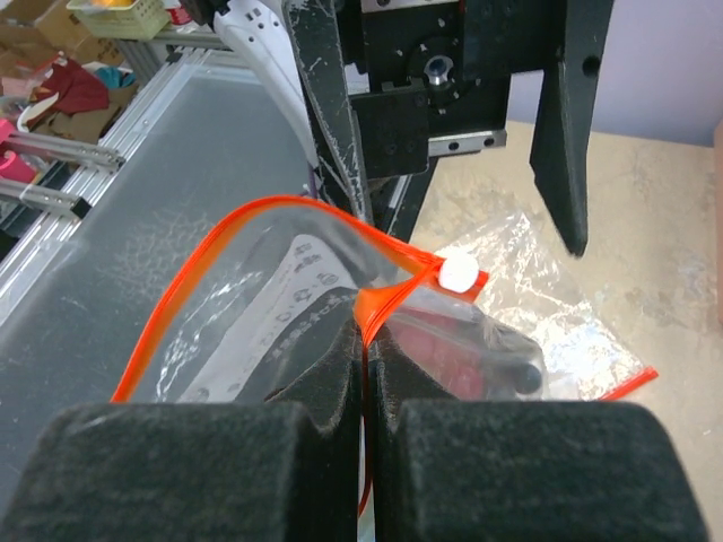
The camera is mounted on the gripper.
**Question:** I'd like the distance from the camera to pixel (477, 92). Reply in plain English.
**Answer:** The range from the camera to pixel (477, 92) is 231 mm.

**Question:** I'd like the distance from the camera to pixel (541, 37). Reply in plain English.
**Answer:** The range from the camera to pixel (541, 37) is 202 mm.

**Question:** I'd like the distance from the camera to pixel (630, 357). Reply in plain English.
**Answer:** The range from the camera to pixel (630, 357) is 510 mm.

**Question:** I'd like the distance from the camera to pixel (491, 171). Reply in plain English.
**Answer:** The range from the camera to pixel (491, 171) is 677 mm.

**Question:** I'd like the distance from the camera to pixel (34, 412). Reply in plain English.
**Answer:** The range from the camera to pixel (34, 412) is 579 mm.

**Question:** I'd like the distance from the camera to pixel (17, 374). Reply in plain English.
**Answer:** The range from the camera to pixel (17, 374) is 611 mm.

